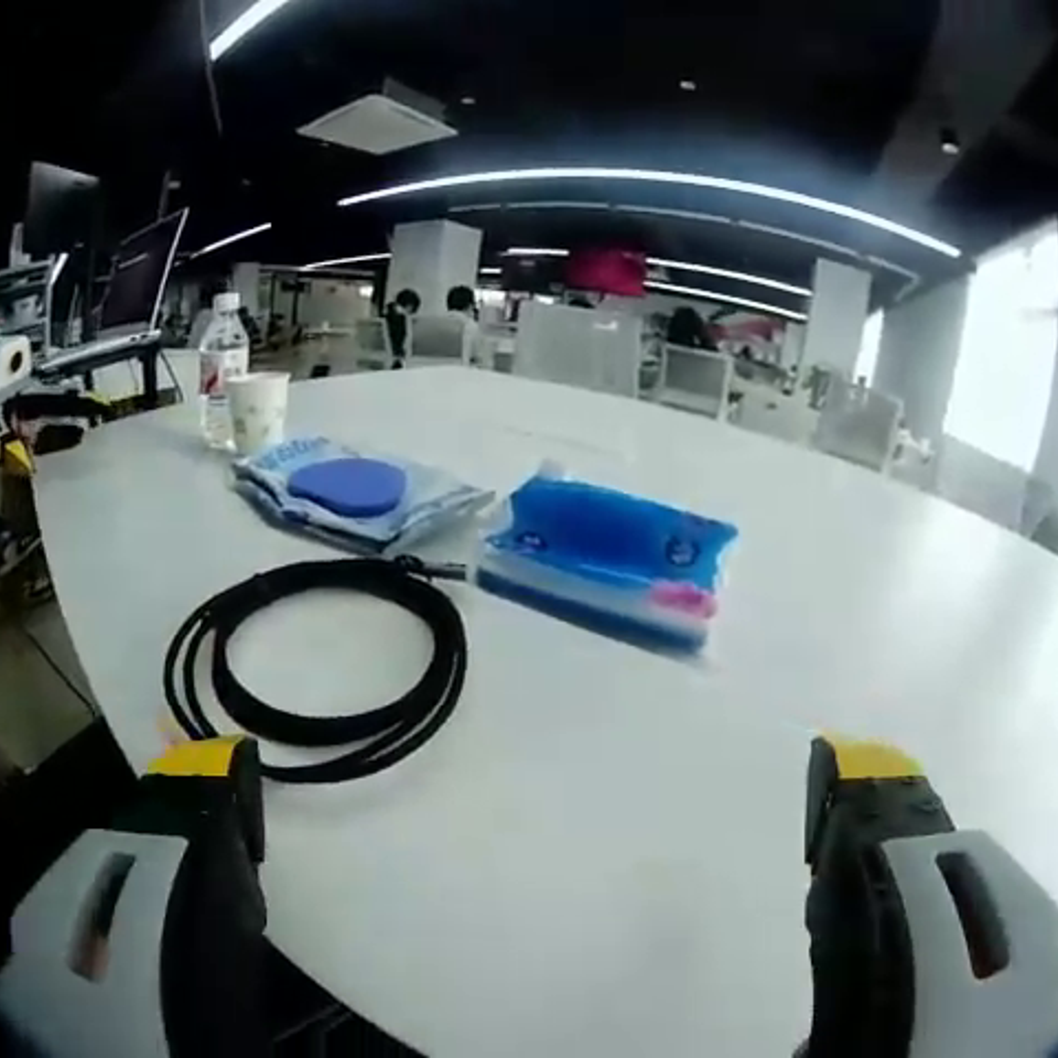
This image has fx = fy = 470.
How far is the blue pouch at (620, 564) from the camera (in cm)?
26.8
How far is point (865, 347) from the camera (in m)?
4.203
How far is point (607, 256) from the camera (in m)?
3.048
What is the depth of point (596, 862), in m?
0.125
